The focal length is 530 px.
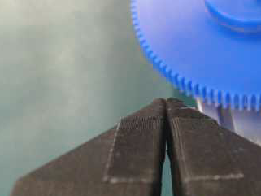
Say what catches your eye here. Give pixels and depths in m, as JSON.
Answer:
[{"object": "large gear", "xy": [255, 9], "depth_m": 0.290}]

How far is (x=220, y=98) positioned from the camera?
11.29 inches

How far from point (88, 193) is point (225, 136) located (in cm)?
4.1

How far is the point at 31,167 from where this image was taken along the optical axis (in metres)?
0.342

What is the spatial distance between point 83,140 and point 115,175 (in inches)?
9.77

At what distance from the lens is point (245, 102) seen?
28.6 centimetres

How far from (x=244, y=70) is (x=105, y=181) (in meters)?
0.206

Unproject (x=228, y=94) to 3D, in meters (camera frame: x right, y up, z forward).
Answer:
(0.053, 0.002, 0.283)

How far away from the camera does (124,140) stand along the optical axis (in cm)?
11.8

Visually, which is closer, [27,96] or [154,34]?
[154,34]

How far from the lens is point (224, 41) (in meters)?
0.297

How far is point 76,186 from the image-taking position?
0.093 meters

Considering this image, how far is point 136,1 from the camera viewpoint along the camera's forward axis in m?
0.321

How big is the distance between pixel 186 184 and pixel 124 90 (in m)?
0.262

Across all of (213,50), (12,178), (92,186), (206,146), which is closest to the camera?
(92,186)

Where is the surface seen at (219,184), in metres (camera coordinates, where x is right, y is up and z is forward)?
(0.016, -0.015, 0.093)

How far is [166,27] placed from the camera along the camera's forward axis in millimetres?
309

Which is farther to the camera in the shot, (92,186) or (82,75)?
(82,75)
